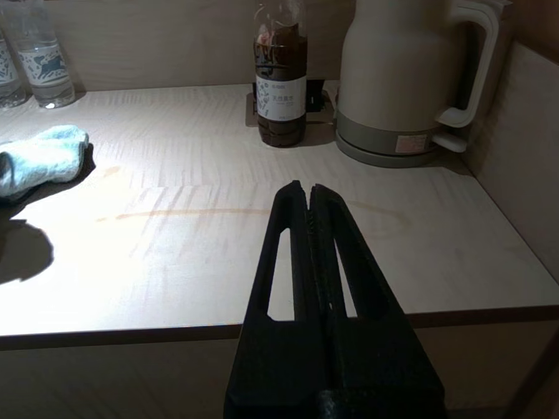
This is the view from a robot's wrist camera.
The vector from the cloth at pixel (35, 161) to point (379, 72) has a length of 15.9 in.
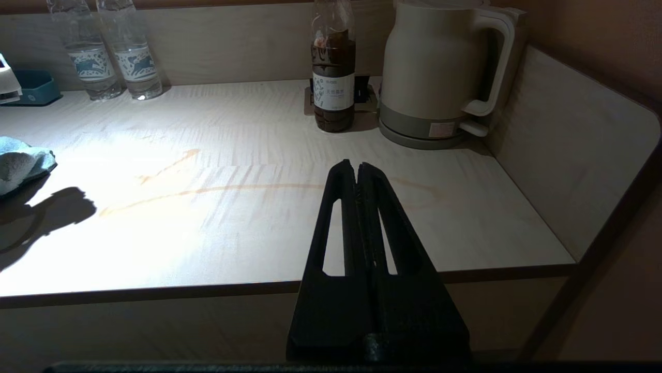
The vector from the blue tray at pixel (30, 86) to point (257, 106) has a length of 18.8 in.
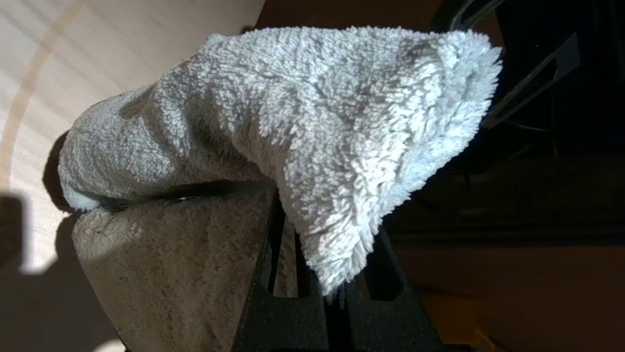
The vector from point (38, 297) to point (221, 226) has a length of 8.0 in.
